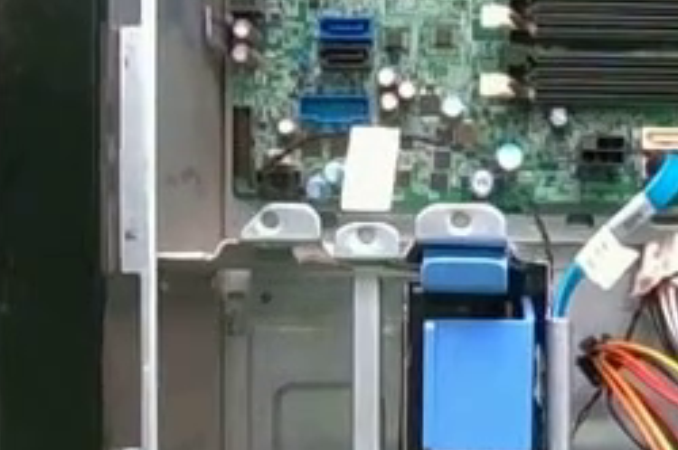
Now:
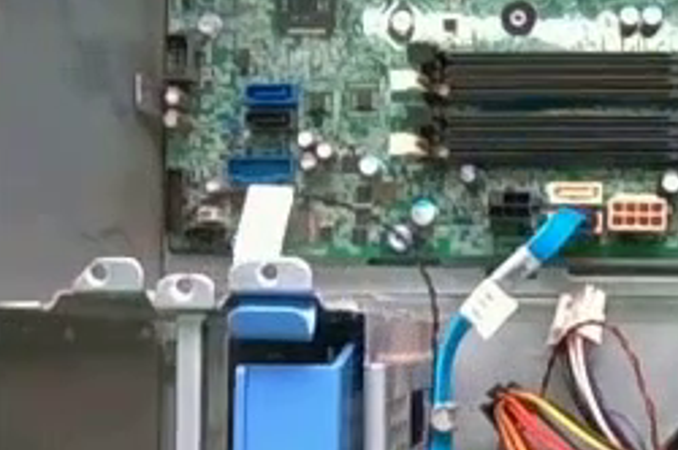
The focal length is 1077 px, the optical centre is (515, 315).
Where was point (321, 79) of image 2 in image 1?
[397, 14]
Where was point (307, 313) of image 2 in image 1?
[502, 263]
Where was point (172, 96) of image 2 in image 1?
[241, 29]
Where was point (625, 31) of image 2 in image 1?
out of view
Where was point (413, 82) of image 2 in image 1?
[505, 19]
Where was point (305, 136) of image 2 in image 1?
[385, 75]
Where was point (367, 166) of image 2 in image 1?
[450, 107]
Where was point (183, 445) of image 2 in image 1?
[361, 406]
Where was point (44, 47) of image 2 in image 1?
out of view
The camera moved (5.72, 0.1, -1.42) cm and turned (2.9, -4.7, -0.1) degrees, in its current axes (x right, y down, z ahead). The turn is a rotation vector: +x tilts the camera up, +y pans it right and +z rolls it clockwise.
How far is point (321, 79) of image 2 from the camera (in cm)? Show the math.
Match in image 1: (397, 14)
Lens distortion: small
With the camera's turn undone = (397, 14) rotated by (-2.9, 4.7, 0.1) degrees = (487, 73)
Shift in x = 487 - 321 = 166 px
Pixels from centre = 487 - 515 = -28 px
Depth = (focal length · move right - pixels from centre · move ahead) / shift = (1077 · 5.72 - (-28) · (-1.42)) / 166 = (6160.44 - 39.76) / 166 = 6120.68 / 166 = 36.9 cm
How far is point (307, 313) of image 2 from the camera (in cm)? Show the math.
Match in image 1: (502, 263)
Lens distortion: small
With the camera's turn undone = (502, 263) rotated by (-2.9, 4.7, 0.1) degrees = (590, 318)
Shift in x = 590 - 307 = 283 px
Pixels from centre = 590 - 515 = 75 px
Depth = (focal length · move right - pixels from centre · move ahead) / shift = (1077 · 5.72 - 75 · (-1.42)) / 283 = (6160.44 - (-106.5)) / 283 = 6266.94 / 283 = 22.1 cm
